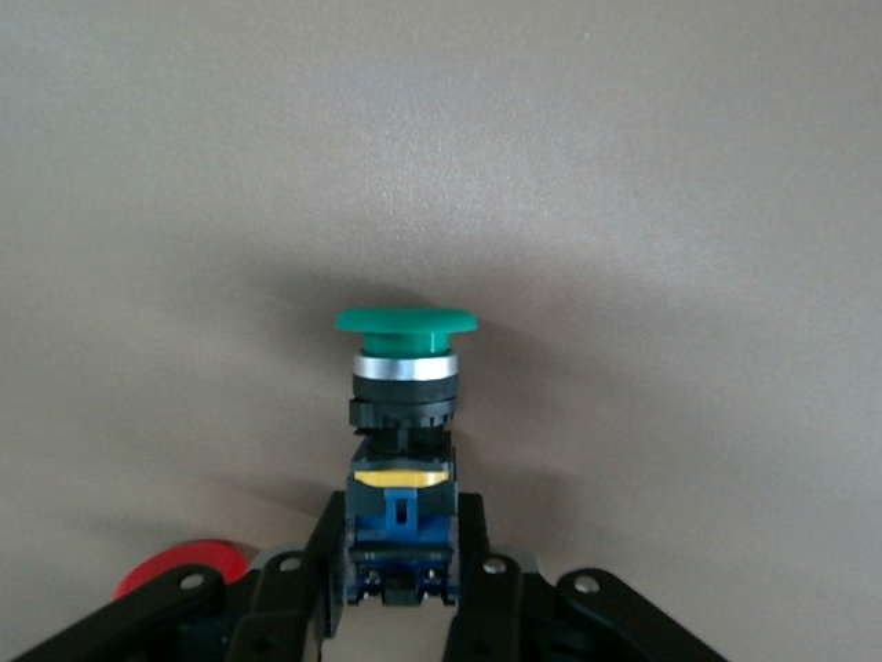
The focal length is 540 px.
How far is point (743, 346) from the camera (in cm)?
16.5
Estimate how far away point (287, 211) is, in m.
0.167
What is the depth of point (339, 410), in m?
0.175
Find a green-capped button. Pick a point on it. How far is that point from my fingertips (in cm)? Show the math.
Where the fingertips would meet: at (409, 527), depth ≈ 16.4 cm
Green-capped button: at (396, 331), depth ≈ 13.9 cm
Forward = object depth - fingertip depth = 13.9 - 16.4 = -2.5 cm
Right of the fingertips ≈ -0.2 cm
Down from the fingertips ≈ -6.0 cm
Straight-line distance = √(forward² + right² + down²) = √((-2.5)² + (-0.2)² + (-6.0)²) = 6.5 cm
